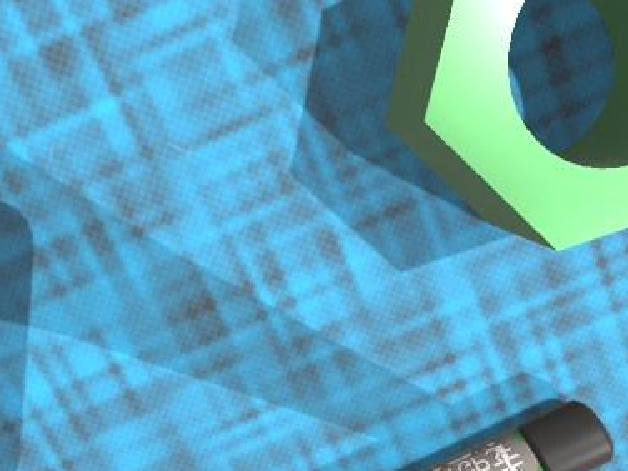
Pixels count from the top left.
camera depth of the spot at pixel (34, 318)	8.6 centimetres.
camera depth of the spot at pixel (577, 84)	8.8 centimetres.
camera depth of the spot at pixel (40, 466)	9.0 centimetres.
